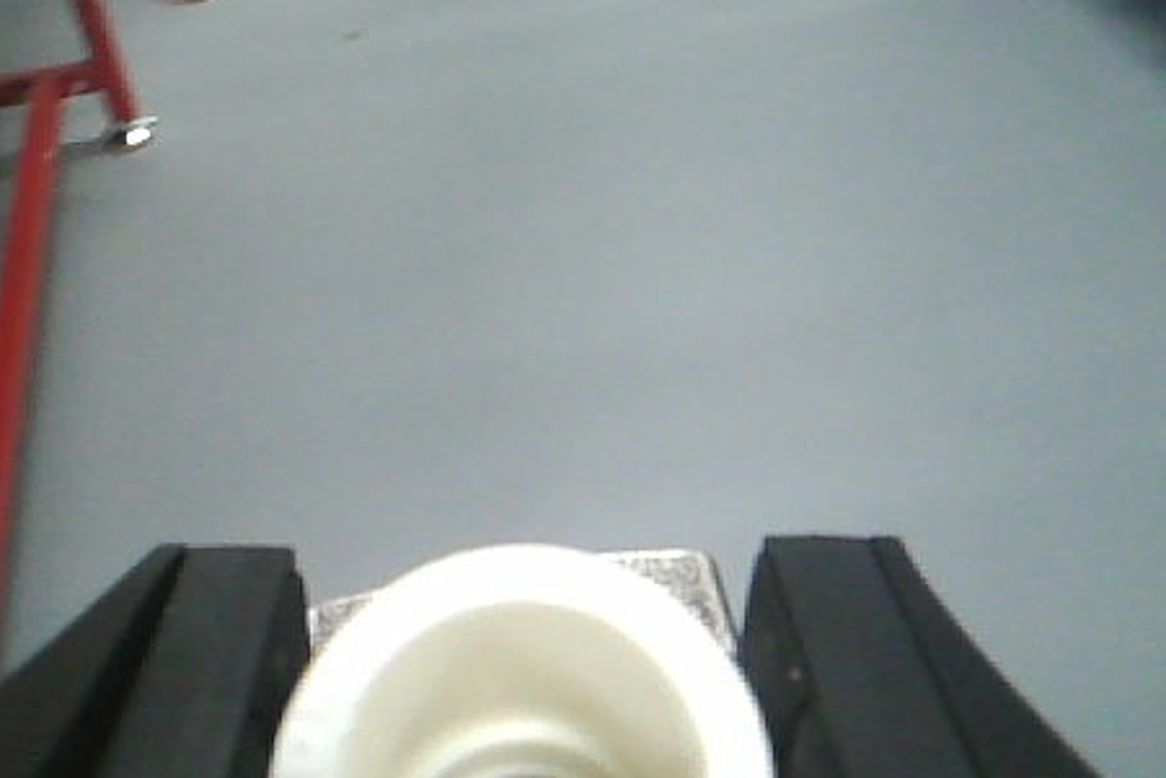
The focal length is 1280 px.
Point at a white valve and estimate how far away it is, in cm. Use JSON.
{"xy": [484, 652], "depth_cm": 12.6}
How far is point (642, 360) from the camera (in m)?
1.588
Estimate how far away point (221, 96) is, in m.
2.028
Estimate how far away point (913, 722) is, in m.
0.094
